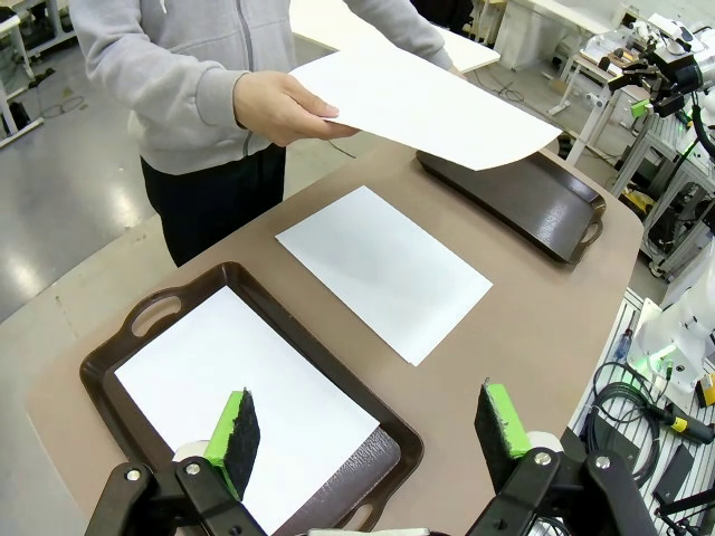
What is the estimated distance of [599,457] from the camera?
0.084m

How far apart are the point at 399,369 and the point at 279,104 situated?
0.370m

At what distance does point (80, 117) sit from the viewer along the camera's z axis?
231.0 centimetres

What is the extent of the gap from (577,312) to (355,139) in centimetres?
201.0

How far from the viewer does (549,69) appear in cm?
363.0

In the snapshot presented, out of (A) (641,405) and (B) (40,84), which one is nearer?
(A) (641,405)

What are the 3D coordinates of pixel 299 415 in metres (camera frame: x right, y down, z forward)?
(-0.066, 0.180, 0.482)

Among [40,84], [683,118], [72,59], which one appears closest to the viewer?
[683,118]

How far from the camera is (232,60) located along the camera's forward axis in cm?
56.1

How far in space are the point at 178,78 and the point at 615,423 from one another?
94.0 centimetres

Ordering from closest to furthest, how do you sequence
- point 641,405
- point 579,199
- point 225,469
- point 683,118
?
point 225,469, point 641,405, point 579,199, point 683,118

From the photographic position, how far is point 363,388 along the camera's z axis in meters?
0.496

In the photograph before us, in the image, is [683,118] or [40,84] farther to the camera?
[40,84]

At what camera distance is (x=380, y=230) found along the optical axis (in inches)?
27.19

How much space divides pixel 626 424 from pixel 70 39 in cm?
551.8

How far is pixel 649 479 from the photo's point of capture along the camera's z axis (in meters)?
0.570

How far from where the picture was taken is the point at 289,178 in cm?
211.5

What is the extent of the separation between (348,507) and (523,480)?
0.412 meters

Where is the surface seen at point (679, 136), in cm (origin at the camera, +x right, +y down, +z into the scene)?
(186.2, -77.1, 165.8)

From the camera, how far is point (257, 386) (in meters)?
0.497

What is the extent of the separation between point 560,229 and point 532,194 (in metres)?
0.102

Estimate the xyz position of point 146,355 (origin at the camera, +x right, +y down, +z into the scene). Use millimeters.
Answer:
(-283, 115, 498)

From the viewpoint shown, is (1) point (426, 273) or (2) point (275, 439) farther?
(1) point (426, 273)
